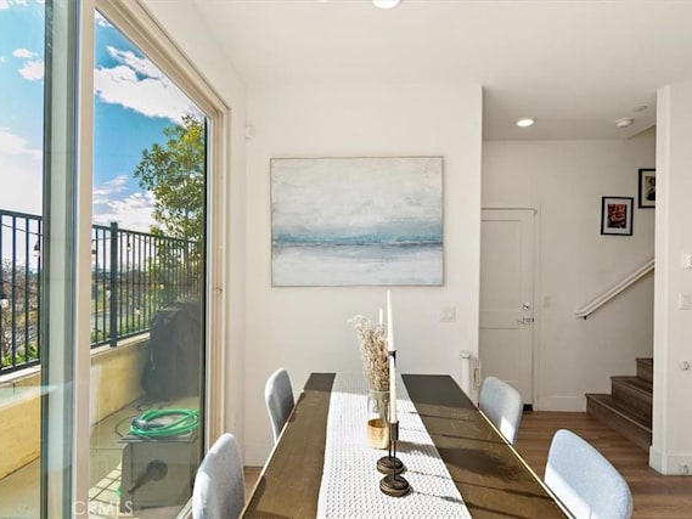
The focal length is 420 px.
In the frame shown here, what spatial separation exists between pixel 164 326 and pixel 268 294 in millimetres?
993

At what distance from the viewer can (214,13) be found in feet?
6.98

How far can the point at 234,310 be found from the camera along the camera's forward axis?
272 cm

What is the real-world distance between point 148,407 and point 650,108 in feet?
13.1

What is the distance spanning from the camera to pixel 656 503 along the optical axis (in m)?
2.40

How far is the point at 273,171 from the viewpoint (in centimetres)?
292

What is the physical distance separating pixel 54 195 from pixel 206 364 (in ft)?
4.95

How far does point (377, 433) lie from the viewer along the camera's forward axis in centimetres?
139

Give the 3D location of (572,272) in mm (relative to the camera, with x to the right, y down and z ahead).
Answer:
(2261, 133, 4068)

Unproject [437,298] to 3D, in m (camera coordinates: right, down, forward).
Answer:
(0.64, 0.27, 2.88)

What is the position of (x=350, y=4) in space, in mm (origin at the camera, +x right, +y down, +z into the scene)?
(26, -1239, 2020)

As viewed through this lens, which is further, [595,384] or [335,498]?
[595,384]

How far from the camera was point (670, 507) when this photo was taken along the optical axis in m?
2.36

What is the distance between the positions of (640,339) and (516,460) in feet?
11.8

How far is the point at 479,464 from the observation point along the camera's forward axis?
127cm

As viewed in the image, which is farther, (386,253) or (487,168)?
(487,168)

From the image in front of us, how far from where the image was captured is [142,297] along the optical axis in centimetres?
181

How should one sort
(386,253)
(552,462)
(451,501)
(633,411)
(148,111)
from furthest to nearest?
(633,411)
(386,253)
(148,111)
(552,462)
(451,501)

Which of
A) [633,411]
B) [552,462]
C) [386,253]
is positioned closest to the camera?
[552,462]

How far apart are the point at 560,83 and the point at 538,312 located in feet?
7.26

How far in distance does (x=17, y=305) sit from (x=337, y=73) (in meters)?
2.28

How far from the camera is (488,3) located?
77.4 inches

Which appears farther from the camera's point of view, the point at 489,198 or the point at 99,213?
the point at 489,198
